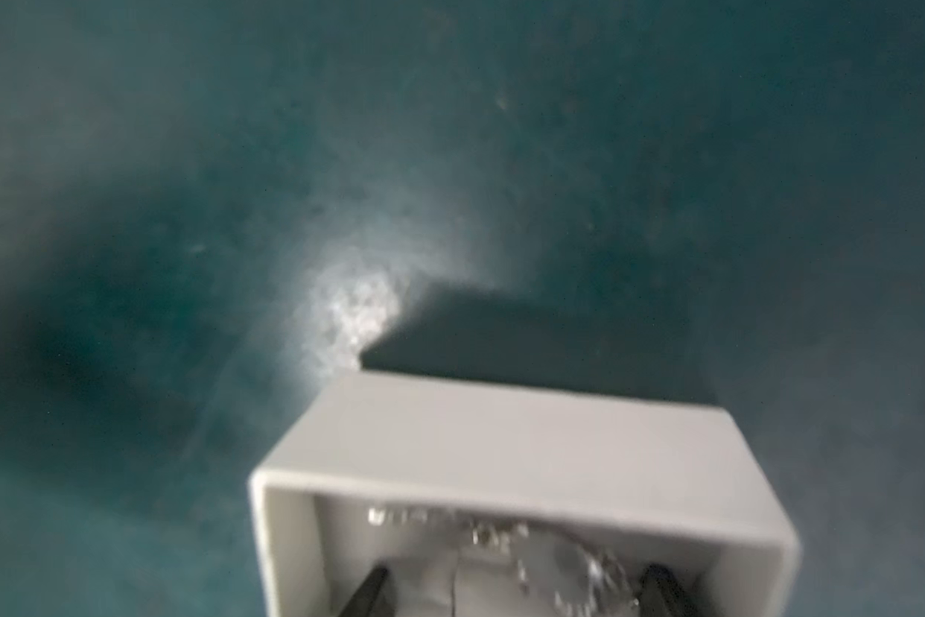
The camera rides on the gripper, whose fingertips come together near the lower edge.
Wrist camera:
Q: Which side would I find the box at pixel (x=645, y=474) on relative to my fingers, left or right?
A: That's right.
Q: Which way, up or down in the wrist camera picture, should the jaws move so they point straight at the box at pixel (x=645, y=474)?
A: Move up in the image.
